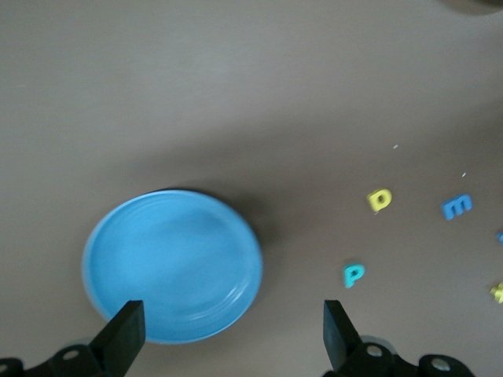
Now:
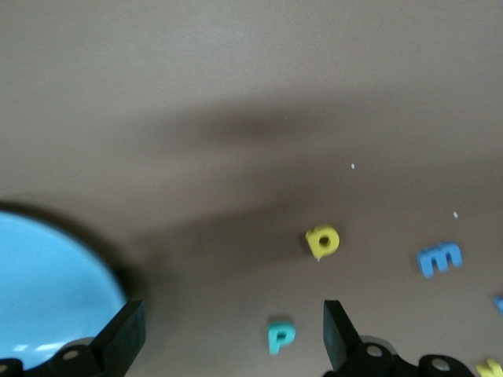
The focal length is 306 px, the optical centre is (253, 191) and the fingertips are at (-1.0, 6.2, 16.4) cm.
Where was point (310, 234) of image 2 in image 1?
[370, 195]
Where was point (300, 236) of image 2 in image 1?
[364, 197]
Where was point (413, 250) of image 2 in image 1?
[438, 201]
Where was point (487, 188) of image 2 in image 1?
[483, 154]
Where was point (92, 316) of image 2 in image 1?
[239, 263]
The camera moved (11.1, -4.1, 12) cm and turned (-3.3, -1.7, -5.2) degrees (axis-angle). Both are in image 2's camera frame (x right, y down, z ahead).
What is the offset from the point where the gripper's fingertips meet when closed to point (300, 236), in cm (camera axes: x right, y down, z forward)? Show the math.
In image 1: (364, 197)
Lens distortion: small
Without the rotation = (364, 197) rotated by (3.3, 1.7, 5.2) degrees = (374, 190)
Disparity in x = 374 - 300 = 74 px
Pixels from centre = 374 - 253 = 121 px
Depth = (focal length × move right - pixels from centre × move ahead) / disparity = (306 × 11.1 - 121 × 12) / 74 = (3396.6 - 1452) / 74 = 1944.6 / 74 = 26.3 cm
Right of the camera = (x - centre x) × depth / focal length = (300 - 253) × 26.3 / 306 = 4.0 cm
Down from the camera = (y - centre y) × depth / focal length = (236 - 191) × 26.3 / 306 = 3.9 cm
From the fingertips = (right, down, depth) - fingertips = (4.0, 3.9, 26.3) - (-1.0, 6.2, 16.4) = (5.0, -2.3, 9.9) cm
Between the fingers? no
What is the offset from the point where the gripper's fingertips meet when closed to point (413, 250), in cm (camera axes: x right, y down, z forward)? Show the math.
In image 1: (438, 201)
Lens distortion: small
Without the rotation = (438, 201) rotated by (3.3, 1.7, 5.2) degrees = (449, 201)
Disparity in y = 201 - 250 = -49 px
Pixels from centre = 201 - 191 = 10 px
Depth = (focal length × move down - pixels from centre × move ahead) / disparity = (306 × (-4.1) - 10 × 12) / (-49) = (-1254.6 - 120) / (-49) = -1374.6 / (-49) = 28.1 cm
Right of the camera = (x - centre x) × depth / focal length = (413 - 253) × 28.1 / 306 = 14.7 cm
Down from the camera = (y - centre y) × depth / focal length = (250 - 191) × 28.1 / 306 = 5.4 cm
From the fingertips = (right, down, depth) - fingertips = (14.7, 5.4, 28.1) - (-1.0, 6.2, 16.4) = (15.7, -0.8, 11.7) cm
Between the fingers? no
